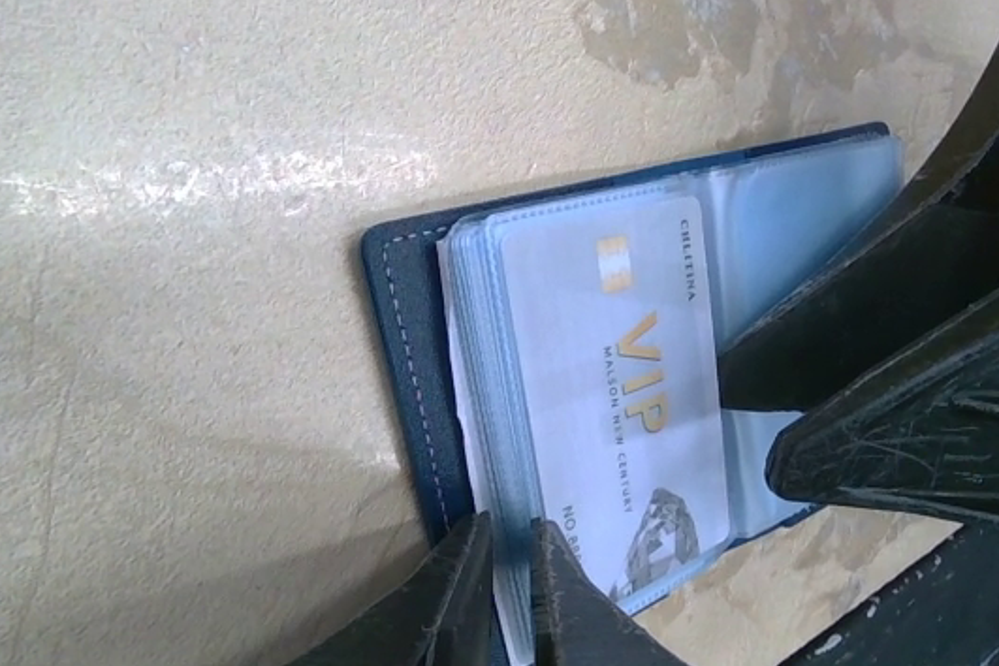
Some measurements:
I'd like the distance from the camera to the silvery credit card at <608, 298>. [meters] Roughly 0.152m
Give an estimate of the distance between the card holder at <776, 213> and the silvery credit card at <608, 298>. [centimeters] Roughly 5.7cm
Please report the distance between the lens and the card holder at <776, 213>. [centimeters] Roughly 17.9cm
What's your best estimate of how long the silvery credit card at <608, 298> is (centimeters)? Roughly 8.7cm
